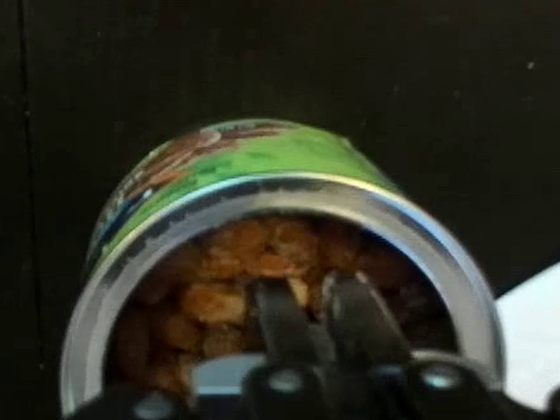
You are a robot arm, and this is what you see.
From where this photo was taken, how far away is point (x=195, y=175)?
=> 18.5 centimeters
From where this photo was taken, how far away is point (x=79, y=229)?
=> 23.6 centimeters
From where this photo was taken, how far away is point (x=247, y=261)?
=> 18.4 centimeters
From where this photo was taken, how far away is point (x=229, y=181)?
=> 17.6 centimeters
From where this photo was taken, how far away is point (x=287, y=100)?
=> 23.4 centimeters
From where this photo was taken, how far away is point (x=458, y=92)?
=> 23.8 centimeters
